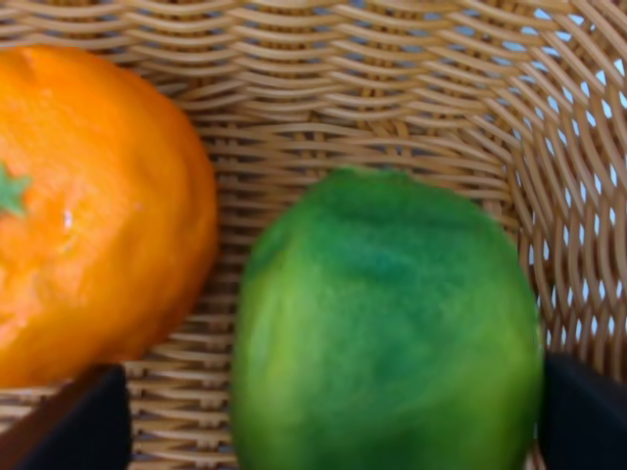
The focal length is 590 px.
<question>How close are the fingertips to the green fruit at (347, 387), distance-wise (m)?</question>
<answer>about 0.015 meters</answer>
